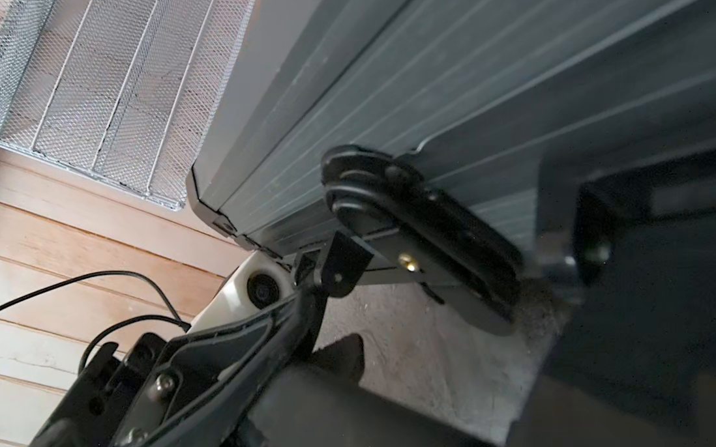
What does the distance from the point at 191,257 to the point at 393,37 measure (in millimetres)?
618

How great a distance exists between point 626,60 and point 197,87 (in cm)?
58.6

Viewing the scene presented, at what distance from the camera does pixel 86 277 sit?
1.864ft

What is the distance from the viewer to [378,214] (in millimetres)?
101

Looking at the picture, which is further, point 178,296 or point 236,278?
point 178,296

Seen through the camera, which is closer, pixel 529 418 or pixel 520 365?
pixel 529 418

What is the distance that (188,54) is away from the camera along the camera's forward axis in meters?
0.557

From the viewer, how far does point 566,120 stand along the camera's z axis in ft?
0.224

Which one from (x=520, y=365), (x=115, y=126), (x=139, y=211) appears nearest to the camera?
(x=520, y=365)

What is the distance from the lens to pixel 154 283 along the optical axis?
23.49 inches

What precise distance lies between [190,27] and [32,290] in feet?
1.303

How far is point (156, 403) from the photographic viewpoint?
0.461 feet

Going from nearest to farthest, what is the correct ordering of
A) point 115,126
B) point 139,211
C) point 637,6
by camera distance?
point 637,6 → point 115,126 → point 139,211

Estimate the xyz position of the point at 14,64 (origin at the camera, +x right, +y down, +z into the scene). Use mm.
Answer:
(-435, -188, 487)

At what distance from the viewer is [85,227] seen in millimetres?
568

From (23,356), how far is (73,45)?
39.1cm

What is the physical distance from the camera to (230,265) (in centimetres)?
64.9

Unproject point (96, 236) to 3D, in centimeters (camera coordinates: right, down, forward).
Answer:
(-37.2, 1.6, 57.3)

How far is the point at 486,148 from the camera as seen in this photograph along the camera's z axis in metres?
0.082

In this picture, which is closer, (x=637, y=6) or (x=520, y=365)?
(x=637, y=6)

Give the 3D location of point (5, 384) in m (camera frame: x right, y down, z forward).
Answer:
(-0.471, 0.201, 0.534)

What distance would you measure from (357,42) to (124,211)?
617mm

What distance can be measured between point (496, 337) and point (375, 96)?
5.79 inches
